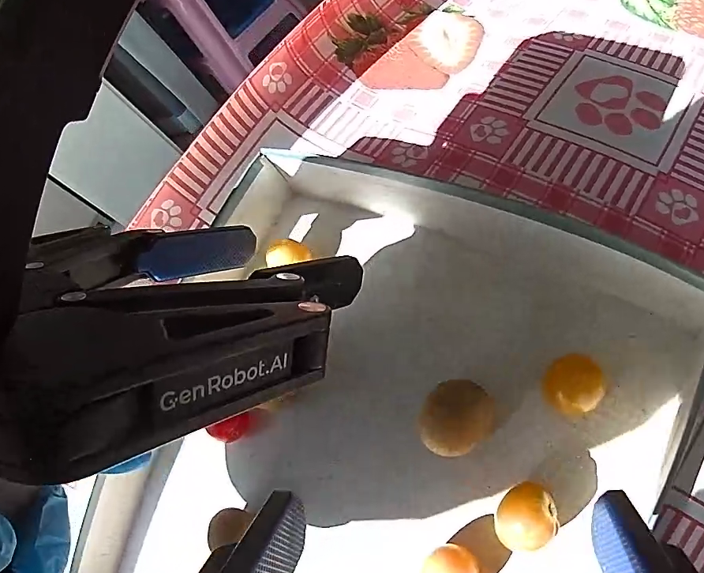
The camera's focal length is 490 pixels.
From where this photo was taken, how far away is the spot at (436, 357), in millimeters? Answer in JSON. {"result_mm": 183}
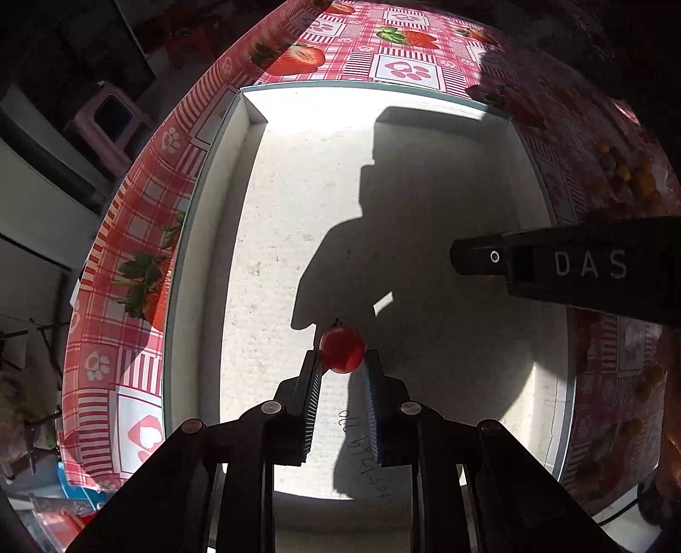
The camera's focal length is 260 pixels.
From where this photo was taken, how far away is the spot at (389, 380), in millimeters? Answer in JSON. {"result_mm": 96}
